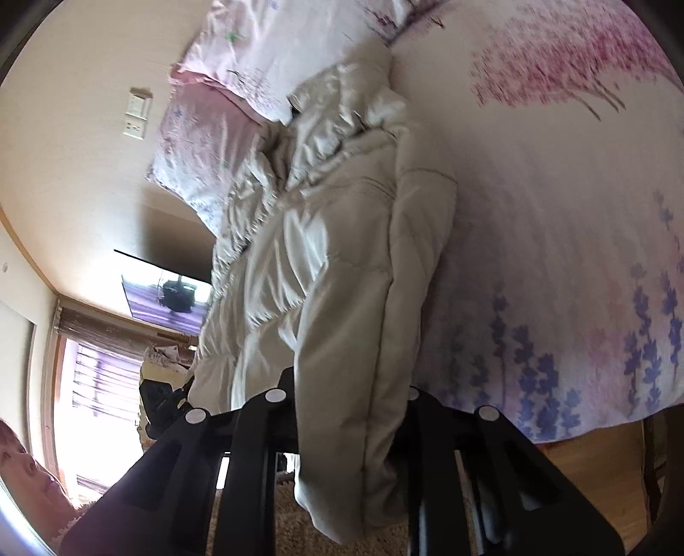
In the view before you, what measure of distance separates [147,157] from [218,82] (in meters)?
0.407

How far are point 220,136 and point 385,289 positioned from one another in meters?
0.591

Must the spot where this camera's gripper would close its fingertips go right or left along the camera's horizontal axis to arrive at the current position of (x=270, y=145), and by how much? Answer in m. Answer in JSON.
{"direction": "left", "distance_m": 0.110}

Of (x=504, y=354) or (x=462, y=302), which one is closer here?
(x=504, y=354)

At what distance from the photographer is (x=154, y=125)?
1.647ft

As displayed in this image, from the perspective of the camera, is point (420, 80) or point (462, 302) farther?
point (420, 80)

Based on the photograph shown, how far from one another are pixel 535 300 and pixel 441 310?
6.3 cm

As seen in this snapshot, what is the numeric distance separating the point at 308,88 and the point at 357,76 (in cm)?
16.1

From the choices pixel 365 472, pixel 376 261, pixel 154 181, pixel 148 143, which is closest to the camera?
pixel 365 472

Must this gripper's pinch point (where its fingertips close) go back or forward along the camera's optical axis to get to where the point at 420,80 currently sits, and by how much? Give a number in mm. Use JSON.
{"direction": "forward", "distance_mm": 109}

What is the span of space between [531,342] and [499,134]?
14.9 centimetres

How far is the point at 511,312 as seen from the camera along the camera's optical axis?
0.404 feet

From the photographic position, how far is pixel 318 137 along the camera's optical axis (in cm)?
25.6

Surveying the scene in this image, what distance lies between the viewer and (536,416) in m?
0.094

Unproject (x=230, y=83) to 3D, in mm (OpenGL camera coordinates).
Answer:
(-219, 388, -380)

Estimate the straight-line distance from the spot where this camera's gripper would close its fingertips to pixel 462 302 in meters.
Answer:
0.079

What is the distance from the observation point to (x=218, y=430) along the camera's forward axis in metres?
0.069

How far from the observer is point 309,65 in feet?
1.017

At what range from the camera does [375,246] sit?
0.353ft

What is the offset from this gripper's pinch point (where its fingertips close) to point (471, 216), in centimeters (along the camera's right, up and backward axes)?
(8.6, 7.9, -2.9)

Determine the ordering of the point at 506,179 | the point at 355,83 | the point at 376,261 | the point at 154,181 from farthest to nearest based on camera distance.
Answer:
the point at 154,181 > the point at 355,83 > the point at 506,179 > the point at 376,261

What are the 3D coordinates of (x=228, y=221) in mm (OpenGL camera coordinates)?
(-195, 101, -423)

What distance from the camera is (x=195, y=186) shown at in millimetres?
613

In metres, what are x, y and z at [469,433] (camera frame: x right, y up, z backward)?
(0.040, -0.048, -0.066)

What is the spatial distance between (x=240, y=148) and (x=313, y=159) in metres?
0.367

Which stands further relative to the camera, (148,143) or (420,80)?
(148,143)

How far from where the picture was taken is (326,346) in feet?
0.277
